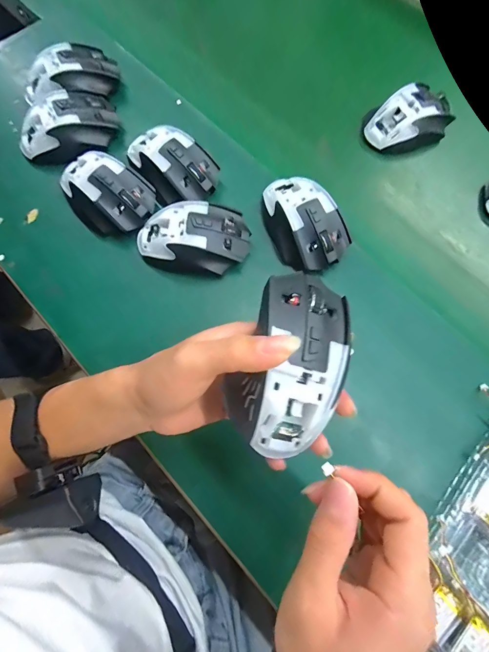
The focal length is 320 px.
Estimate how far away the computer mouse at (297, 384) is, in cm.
19.9
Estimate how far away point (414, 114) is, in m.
0.38
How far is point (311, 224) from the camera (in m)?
0.32
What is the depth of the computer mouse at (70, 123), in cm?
37.4
